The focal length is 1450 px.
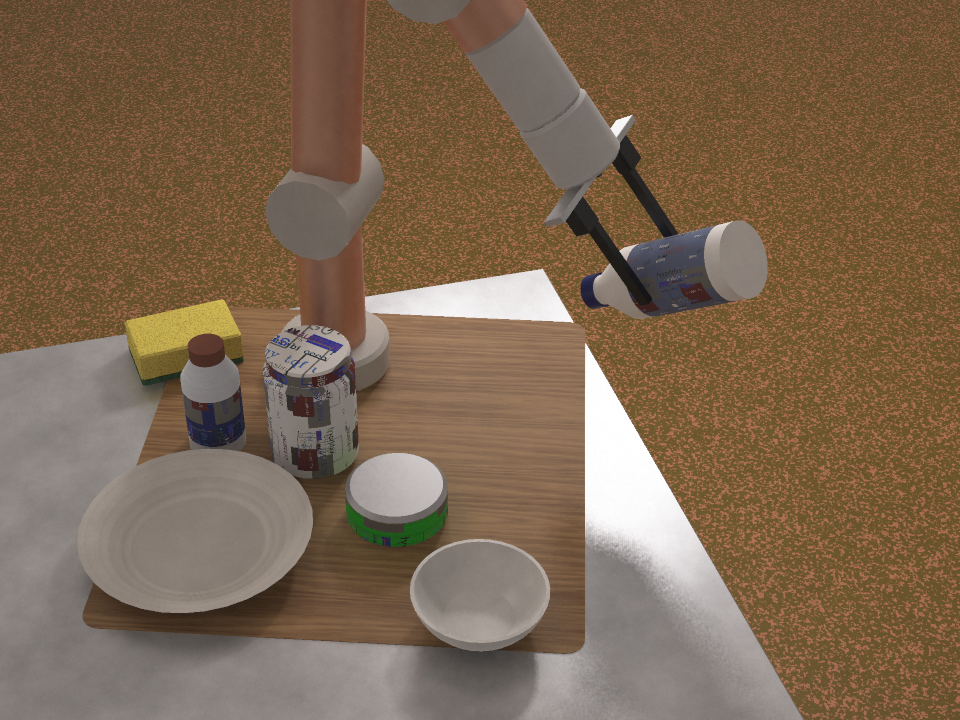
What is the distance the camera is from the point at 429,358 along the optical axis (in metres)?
1.387

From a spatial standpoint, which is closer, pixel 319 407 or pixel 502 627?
pixel 502 627

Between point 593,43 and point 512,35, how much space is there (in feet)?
7.444

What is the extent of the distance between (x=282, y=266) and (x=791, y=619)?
44.00 inches

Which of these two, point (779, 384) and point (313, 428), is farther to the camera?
point (779, 384)

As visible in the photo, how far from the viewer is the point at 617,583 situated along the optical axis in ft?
3.808

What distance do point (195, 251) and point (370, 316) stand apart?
1.295m

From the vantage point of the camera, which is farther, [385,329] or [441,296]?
[441,296]

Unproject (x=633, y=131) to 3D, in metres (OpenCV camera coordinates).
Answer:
(0.314, -0.467, 2.970)

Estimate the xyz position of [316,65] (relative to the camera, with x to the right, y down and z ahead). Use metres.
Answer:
(-0.130, -0.234, 1.153)

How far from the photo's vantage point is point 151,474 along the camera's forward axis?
1.225 metres

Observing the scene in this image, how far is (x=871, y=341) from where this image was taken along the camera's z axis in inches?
95.18

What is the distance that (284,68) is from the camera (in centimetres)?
317.0

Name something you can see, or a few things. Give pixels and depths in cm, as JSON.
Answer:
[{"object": "can", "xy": [396, 500], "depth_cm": 118.1}, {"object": "bottle", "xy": [685, 272], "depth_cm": 115.4}]

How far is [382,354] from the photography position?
1344 mm

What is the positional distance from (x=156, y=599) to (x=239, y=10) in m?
2.510

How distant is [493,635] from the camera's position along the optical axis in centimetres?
111.0

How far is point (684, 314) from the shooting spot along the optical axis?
8.105 ft
